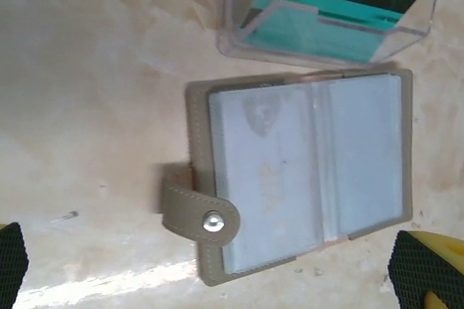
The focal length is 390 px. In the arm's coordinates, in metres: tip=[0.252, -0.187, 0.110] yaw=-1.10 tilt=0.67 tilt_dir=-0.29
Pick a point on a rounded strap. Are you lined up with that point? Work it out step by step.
Rounded strap: at (197, 211)
Where the gripper would land if lowered vertically: (106, 181)
Offset right in the image ≈ 0.036 m
Offset up in the image ≈ -0.013 m
Image right, in the arm's axes = (cos(yaw), sin(yaw)) = (cos(-1.10), sin(-1.10)) = (0.454, -0.891)
Image up, in the arm's axes = (-sin(yaw), cos(yaw)) = (0.891, 0.454)
Move = offset right × image right + offset up × image up = 0.036 × (0.454, -0.891) + (-0.013) × (0.891, 0.454) = (0.005, -0.038) m
Target = tip + move = (0.252, -0.187) + (0.005, -0.038) = (0.257, -0.225) m
Length of the move = √(0.005² + (-0.038)²) = 0.038 m
Lined up (within 0.02 m)? 0.038 ≥ 0.02, so no
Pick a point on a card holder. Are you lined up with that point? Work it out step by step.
Card holder: at (302, 166)
Where the gripper would land if lowered vertically: (106, 181)
Offset right in the image ≈ 0.106 m
Offset up in the image ≈ 0.002 m
Image right, in the arm's axes = (cos(yaw), sin(yaw)) = (cos(-1.10), sin(-1.10)) = (0.454, -0.891)
Image up, in the arm's axes = (-sin(yaw), cos(yaw)) = (0.891, 0.454)
Move = offset right × image right + offset up × image up = 0.106 × (0.454, -0.891) + 0.002 × (0.891, 0.454) = (0.050, -0.094) m
Target = tip + move = (0.252, -0.187) + (0.050, -0.094) = (0.302, -0.281) m
Length of the move = √(0.050² + (-0.094)²) = 0.106 m
Lined up (within 0.02 m)? 0.106 ≥ 0.02, so no
